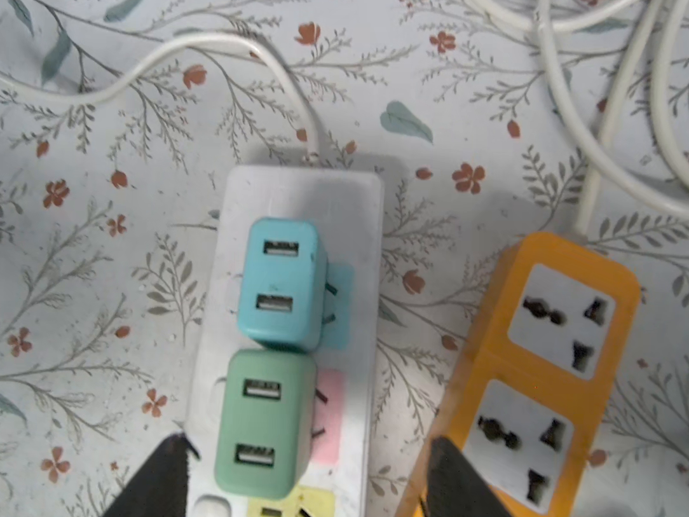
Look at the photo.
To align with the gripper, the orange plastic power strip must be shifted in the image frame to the left.
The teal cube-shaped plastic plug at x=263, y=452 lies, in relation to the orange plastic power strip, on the left side of it in the image.
